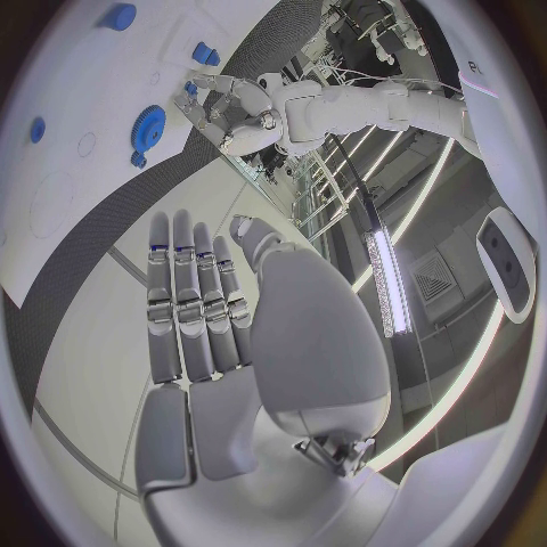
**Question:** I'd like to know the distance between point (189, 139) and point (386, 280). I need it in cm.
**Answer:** 75.4 cm or so.

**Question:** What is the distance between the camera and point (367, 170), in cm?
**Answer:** About 201.3 cm from the camera.

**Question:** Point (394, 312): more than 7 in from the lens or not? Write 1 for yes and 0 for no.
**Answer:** 1

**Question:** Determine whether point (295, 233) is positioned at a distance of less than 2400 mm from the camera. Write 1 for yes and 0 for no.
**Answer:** 1

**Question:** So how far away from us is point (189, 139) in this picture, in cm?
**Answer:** Roughly 29.6 cm.

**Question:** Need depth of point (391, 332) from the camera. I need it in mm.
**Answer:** 452 mm.

